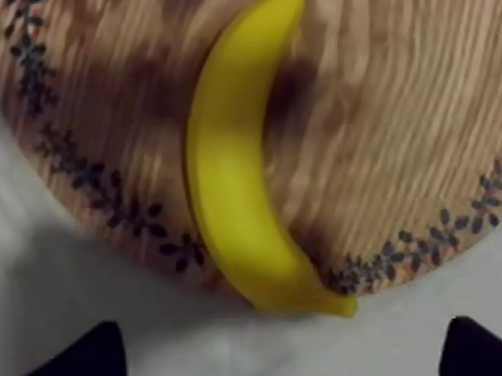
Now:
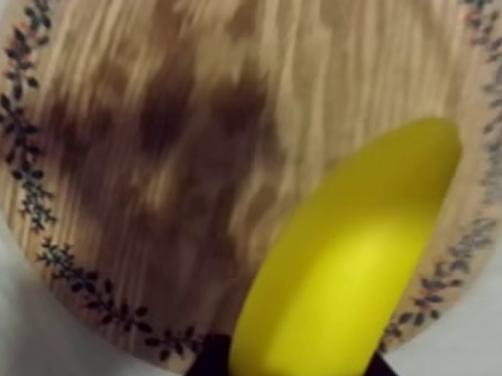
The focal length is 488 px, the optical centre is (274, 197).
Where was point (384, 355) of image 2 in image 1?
[436, 268]
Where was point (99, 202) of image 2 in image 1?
[109, 79]
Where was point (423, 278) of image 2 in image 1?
[481, 176]
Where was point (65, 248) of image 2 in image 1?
[67, 135]
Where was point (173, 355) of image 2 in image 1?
[192, 265]
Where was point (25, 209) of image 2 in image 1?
[23, 92]
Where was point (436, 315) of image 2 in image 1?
[494, 221]
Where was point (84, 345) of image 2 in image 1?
[86, 256]
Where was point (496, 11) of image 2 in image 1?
out of view
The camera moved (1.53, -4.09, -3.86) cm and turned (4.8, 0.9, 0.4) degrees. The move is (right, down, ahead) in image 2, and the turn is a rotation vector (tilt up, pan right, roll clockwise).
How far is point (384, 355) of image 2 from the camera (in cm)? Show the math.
Match in image 1: (436, 268)
Lens distortion: too large to triangulate
Depth by eye ≈ 29.2 cm
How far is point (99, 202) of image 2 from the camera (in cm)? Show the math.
Match in image 1: (109, 79)
Lens distortion: too large to triangulate
Depth by eye ≈ 26.2 cm
